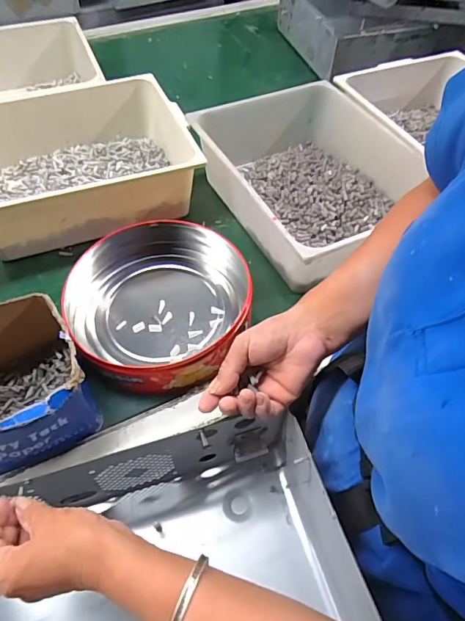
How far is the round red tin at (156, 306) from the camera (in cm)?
60.2
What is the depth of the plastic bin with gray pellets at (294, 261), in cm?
69.2
